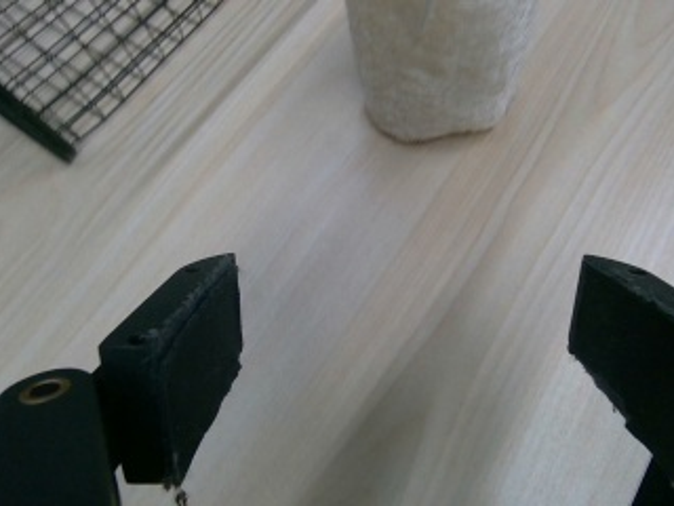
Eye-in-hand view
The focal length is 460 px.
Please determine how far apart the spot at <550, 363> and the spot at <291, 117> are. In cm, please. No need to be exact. 14 cm
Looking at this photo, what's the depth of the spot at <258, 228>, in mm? 183 mm
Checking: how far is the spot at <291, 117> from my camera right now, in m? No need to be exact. 0.20 m
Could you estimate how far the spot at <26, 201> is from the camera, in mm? 200 mm
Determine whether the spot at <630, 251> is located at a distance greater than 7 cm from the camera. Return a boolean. true
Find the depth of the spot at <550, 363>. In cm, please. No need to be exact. 15 cm
